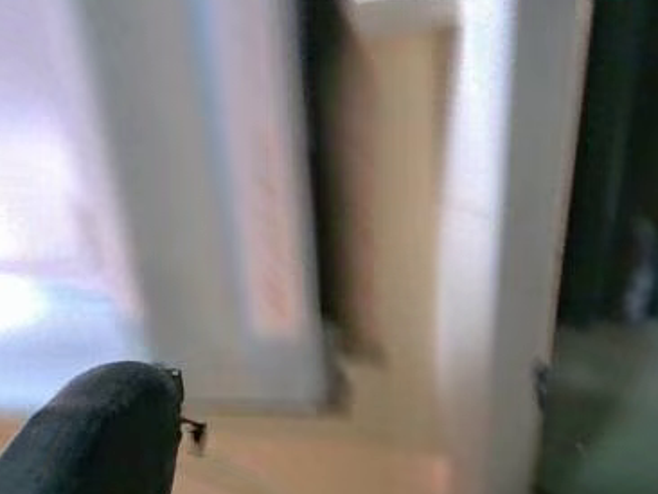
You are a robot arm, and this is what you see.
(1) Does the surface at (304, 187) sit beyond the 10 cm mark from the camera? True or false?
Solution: True.
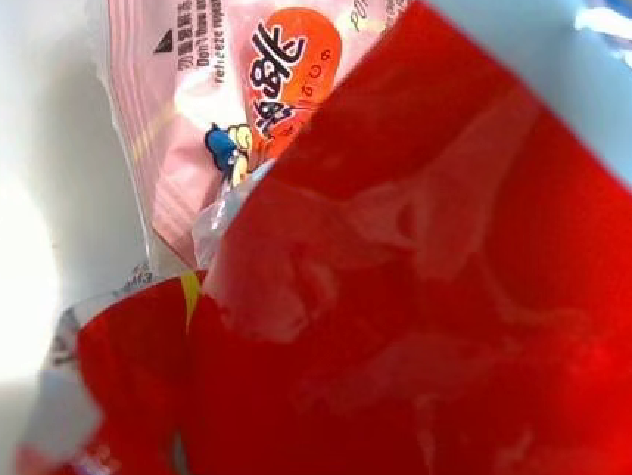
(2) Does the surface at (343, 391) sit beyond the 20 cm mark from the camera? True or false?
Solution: False.
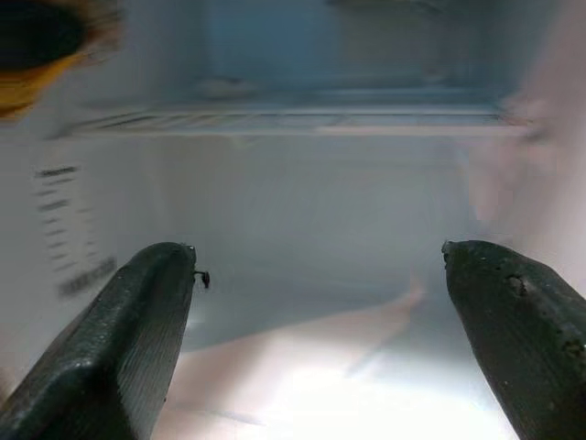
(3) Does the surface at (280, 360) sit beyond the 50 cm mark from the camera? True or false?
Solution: False.
